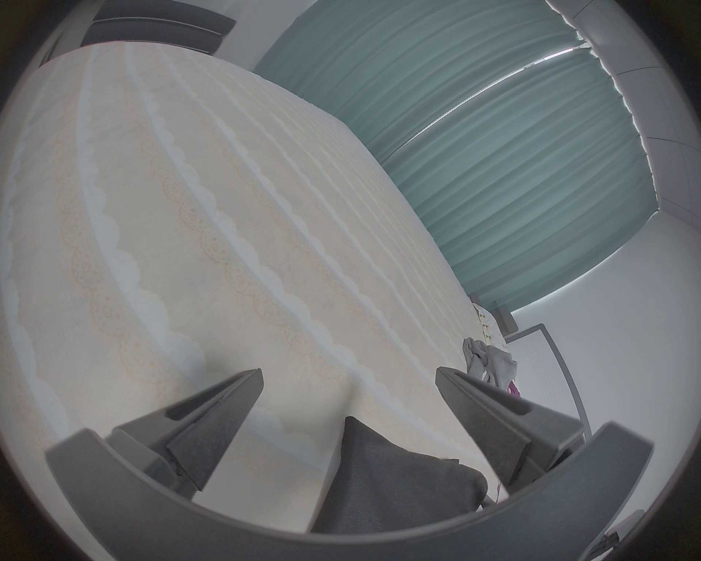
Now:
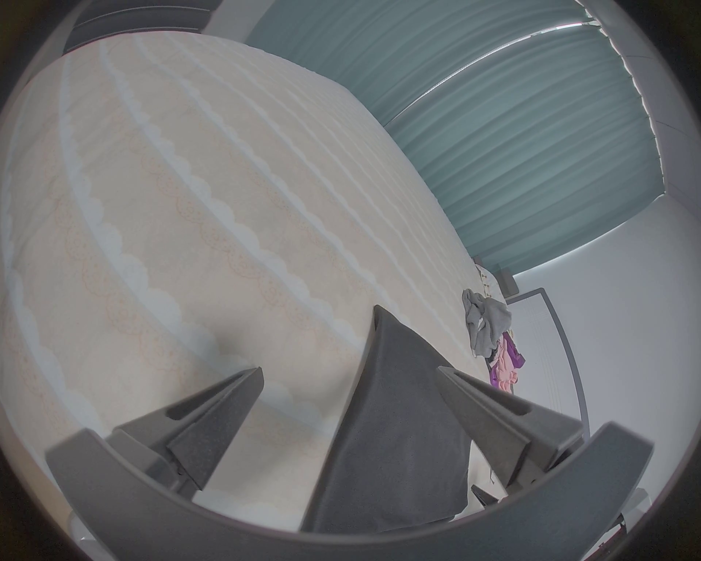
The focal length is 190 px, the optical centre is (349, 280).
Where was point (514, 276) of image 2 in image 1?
[512, 313]
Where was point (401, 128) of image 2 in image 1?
[397, 165]
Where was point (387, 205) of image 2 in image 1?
[379, 250]
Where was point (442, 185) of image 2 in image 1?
[438, 223]
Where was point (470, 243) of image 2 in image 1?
[466, 281]
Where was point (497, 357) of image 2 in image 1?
hidden
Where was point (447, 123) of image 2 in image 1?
[442, 161]
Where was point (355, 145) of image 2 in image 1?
[346, 179]
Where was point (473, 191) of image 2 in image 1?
[469, 229]
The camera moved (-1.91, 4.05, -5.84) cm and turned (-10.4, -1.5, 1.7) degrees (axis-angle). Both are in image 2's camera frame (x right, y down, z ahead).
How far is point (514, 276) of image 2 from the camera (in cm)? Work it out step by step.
Match in image 1: (512, 313)
Lens distortion: too large to triangulate
Depth ≈ 144.7 cm
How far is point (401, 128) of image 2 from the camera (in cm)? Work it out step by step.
Match in image 1: (397, 165)
Lens distortion: too large to triangulate
Depth ≈ 110.6 cm
